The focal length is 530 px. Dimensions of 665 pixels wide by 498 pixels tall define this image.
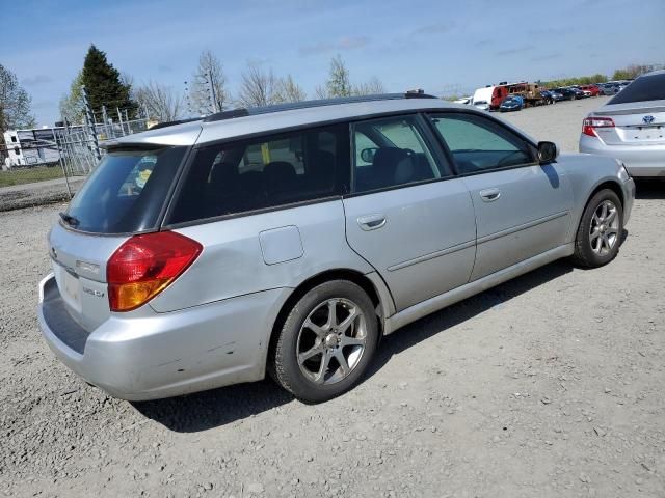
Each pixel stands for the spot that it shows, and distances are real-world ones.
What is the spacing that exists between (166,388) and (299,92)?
31445 millimetres

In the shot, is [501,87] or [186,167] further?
[501,87]

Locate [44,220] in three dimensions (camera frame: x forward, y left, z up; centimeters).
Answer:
(1107, 602, 60)

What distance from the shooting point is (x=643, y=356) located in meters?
3.25

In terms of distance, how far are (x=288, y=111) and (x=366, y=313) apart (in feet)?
4.29

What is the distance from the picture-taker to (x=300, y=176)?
3037 mm

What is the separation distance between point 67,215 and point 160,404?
1299mm

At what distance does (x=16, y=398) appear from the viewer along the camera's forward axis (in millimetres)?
3482

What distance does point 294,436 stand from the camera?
2850mm

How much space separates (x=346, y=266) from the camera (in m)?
3.03

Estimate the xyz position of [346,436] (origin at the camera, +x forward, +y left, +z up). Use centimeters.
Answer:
(280, -7, -99)

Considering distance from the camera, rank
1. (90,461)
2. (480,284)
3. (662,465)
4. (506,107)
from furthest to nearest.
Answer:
(506,107)
(480,284)
(90,461)
(662,465)

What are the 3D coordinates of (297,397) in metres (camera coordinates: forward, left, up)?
(3.07, 0.20, -0.86)

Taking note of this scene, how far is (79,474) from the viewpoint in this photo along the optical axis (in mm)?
2711

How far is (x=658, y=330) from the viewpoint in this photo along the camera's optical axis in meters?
3.54

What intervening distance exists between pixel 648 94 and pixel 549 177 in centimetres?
387

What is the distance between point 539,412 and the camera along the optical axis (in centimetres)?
282

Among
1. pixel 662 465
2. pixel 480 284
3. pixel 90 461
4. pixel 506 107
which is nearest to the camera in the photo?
pixel 662 465

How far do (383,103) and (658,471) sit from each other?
101 inches

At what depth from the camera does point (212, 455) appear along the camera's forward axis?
2.75 metres

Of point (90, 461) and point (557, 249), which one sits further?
point (557, 249)

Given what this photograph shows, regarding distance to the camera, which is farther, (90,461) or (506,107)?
(506,107)

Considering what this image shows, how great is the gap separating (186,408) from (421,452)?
1.48 meters
